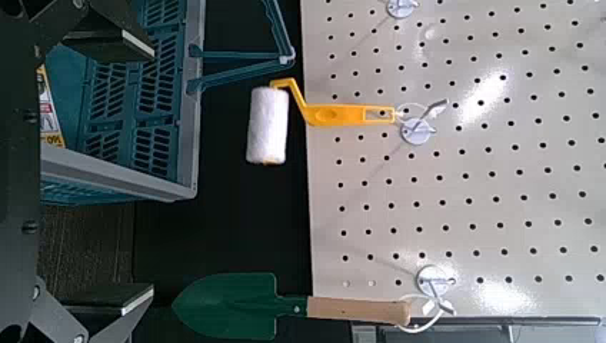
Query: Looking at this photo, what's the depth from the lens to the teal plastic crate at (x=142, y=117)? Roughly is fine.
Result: Around 34 cm.
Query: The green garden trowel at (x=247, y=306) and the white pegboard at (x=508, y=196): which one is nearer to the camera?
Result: Pretty sure it's the green garden trowel.
